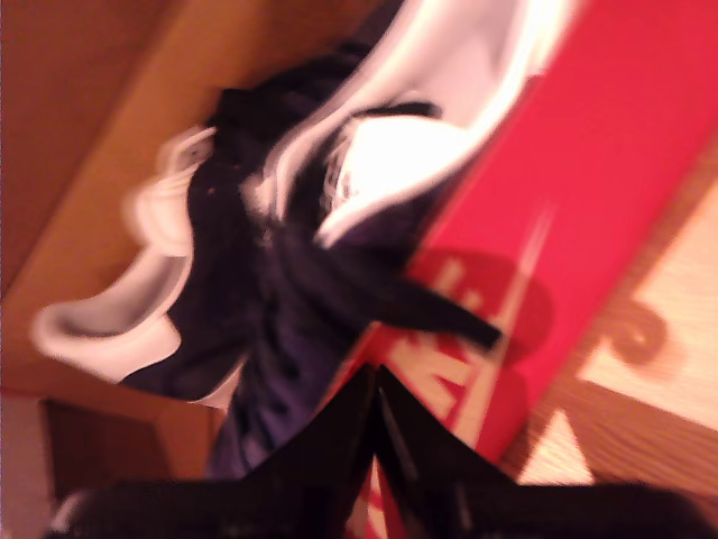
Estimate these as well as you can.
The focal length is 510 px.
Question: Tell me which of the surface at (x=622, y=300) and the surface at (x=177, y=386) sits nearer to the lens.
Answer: Pretty sure it's the surface at (x=622, y=300).

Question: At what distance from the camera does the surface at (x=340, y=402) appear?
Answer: 106 millimeters or so.

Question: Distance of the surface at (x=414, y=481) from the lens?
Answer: 79 millimeters or so.

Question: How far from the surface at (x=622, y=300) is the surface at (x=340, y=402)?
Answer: I'd say 113 millimeters.

